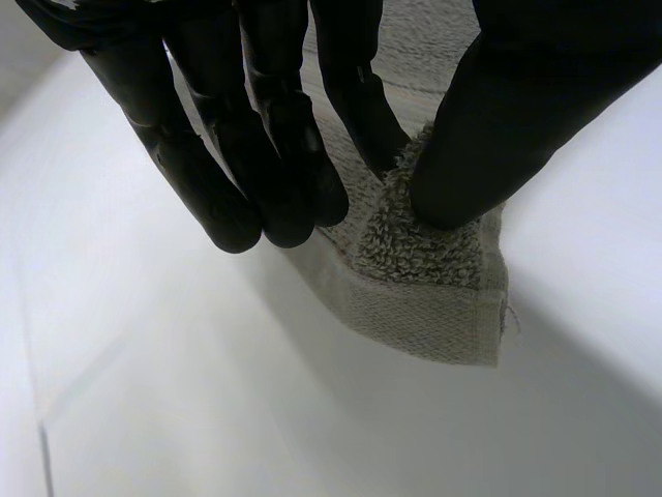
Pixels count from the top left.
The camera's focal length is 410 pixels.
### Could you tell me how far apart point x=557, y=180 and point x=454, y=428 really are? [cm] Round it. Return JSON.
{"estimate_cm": 12}

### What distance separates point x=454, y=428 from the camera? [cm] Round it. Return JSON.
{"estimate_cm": 18}

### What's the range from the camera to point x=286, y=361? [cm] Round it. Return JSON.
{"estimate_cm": 22}

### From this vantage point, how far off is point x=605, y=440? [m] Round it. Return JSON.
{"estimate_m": 0.15}

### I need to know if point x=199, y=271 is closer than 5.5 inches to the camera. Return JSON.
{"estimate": false}

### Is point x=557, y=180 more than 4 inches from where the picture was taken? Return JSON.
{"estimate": true}

